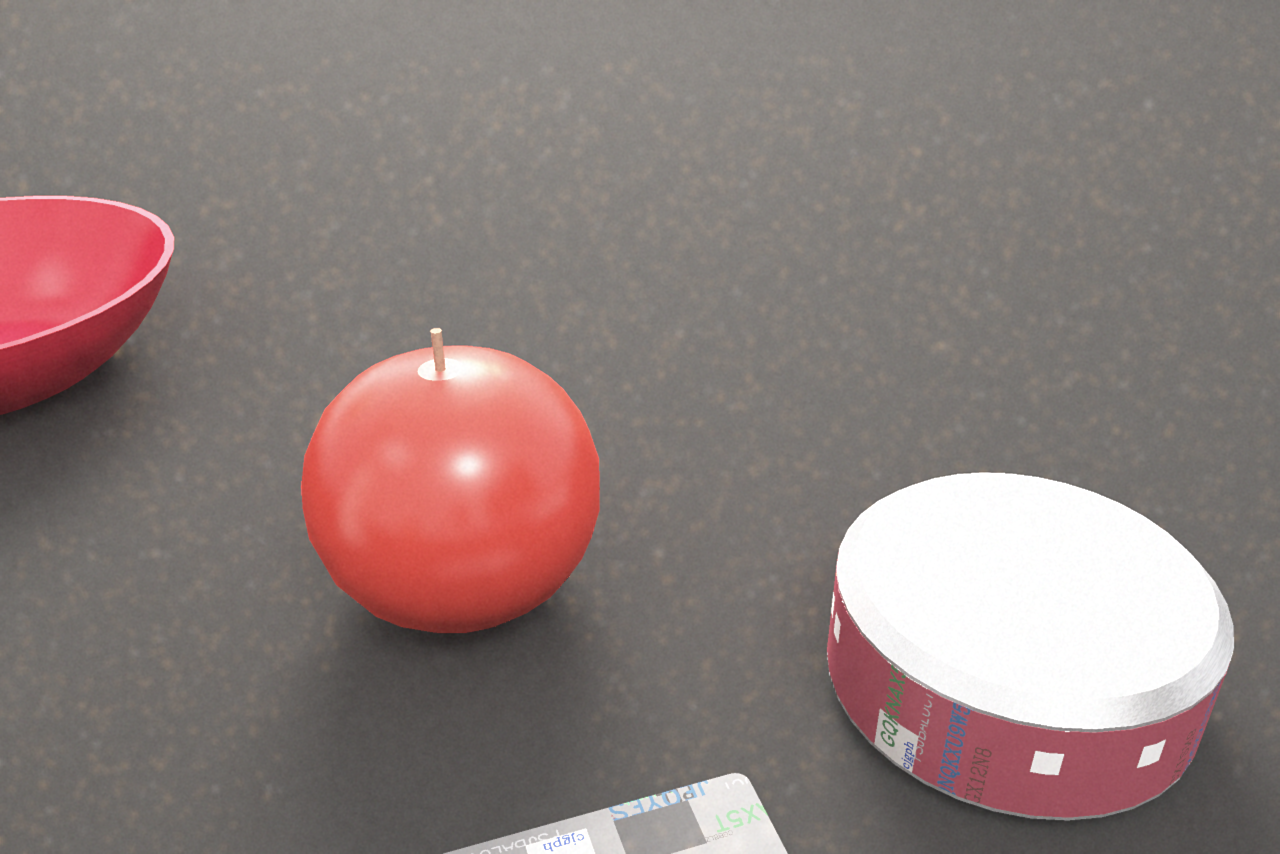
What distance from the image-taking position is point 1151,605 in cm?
23.8

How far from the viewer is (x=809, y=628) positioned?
28.4cm

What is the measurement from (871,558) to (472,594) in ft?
0.298

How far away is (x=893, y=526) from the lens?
262 millimetres

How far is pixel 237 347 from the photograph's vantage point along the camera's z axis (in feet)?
1.358

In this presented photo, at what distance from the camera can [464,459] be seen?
0.802ft

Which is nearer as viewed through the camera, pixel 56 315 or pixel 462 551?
pixel 462 551

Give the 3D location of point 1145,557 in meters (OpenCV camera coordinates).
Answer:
(0.115, 0.030, 0.252)

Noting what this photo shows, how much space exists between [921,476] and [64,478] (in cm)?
26.4

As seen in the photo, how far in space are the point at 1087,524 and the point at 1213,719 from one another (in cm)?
5.3

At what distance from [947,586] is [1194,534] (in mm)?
115

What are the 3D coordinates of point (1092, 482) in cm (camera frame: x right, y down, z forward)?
(13.8, 1.7, 33.7)

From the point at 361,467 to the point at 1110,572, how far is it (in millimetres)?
168

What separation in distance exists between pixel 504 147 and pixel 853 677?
1.429 feet

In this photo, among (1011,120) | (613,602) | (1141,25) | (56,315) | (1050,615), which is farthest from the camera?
(1141,25)

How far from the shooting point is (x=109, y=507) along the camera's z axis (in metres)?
0.329

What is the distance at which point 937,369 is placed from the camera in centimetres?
39.7

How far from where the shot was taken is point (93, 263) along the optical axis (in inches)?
16.97

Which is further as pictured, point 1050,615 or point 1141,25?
point 1141,25

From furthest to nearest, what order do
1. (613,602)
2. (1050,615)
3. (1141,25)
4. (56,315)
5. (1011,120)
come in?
1. (1141,25)
2. (1011,120)
3. (56,315)
4. (613,602)
5. (1050,615)

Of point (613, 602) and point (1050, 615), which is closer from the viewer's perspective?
point (1050, 615)

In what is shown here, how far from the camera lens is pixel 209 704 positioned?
26.3 cm

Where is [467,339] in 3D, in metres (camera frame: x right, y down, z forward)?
(-0.065, -0.033, 0.418)
